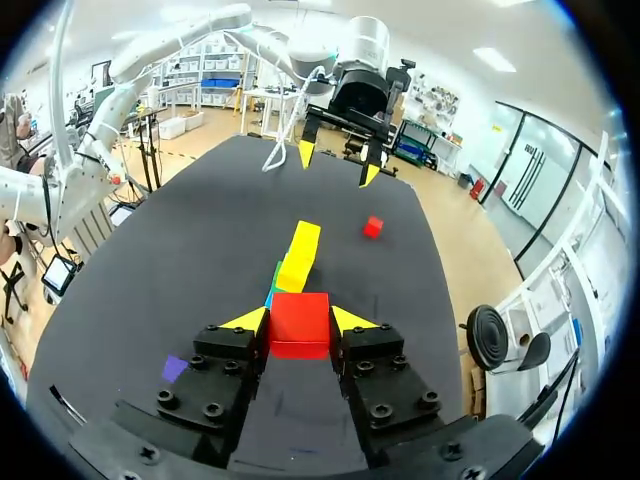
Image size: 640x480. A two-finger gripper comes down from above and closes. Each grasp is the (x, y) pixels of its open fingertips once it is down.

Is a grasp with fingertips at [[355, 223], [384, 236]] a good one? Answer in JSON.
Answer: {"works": false, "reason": "blocked"}

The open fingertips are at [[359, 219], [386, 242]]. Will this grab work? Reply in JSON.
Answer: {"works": true}

